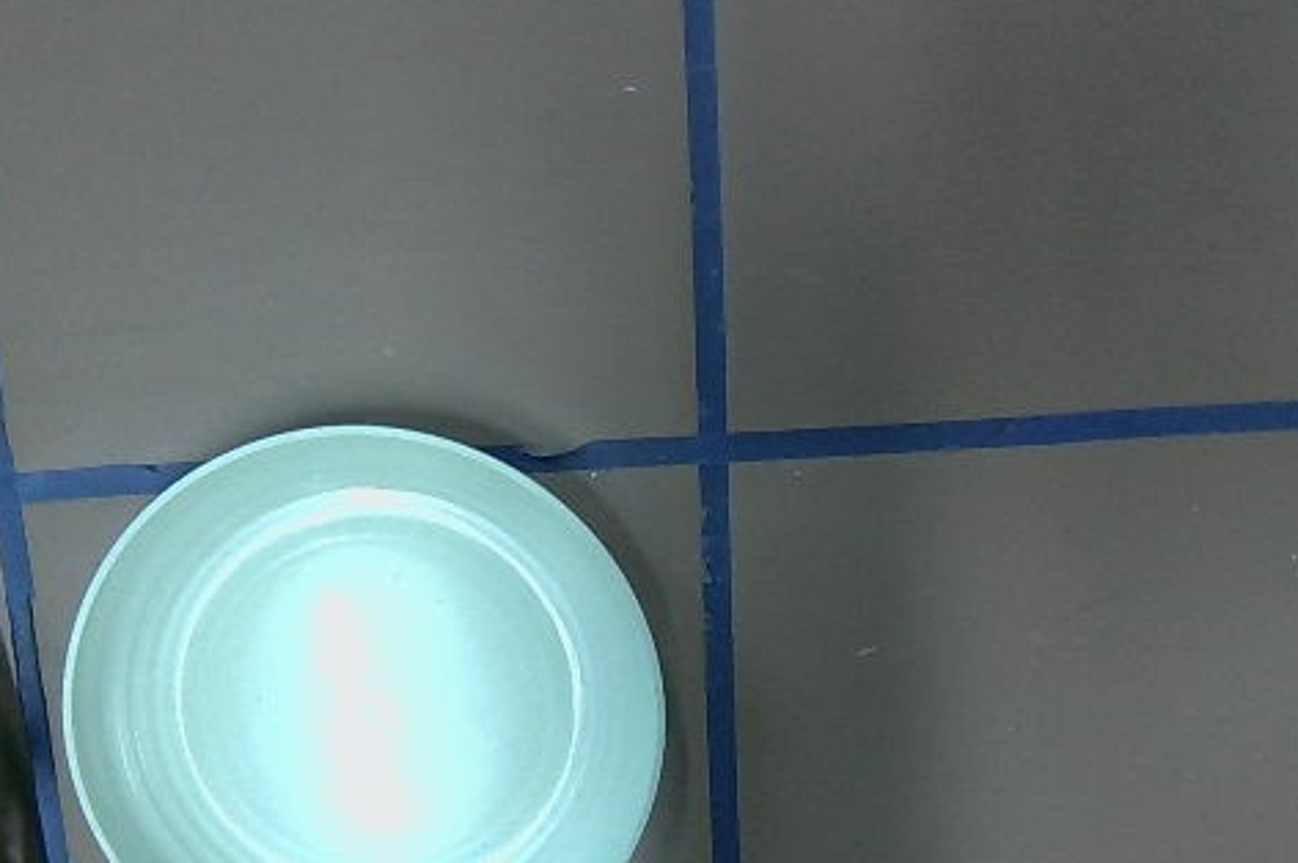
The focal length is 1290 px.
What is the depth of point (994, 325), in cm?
42.2
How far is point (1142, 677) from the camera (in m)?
0.448
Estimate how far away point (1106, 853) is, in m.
0.462
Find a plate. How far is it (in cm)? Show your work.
Pixel: (361, 669)
Edges: (80, 606), (646, 811)
Span in the image = √((646 − 80)² + (811 − 606)²) = 602 px
Actual span ≈ 19.6 cm
Distance = focal length × actual span / span in the image = 1290 × 19.6 / 602 = 42.0 cm
